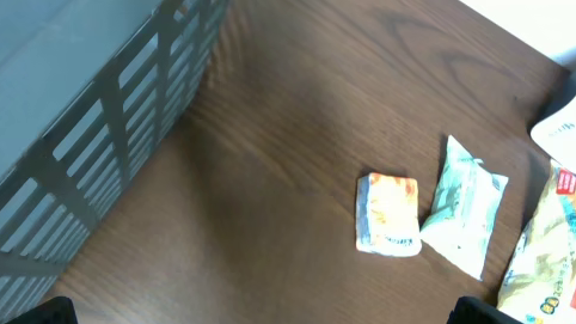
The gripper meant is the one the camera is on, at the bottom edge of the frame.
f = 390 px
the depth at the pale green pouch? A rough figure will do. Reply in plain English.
Looks like 36 centimetres.
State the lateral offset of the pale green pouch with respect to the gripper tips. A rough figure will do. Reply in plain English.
For the pale green pouch: 19 centimetres right.
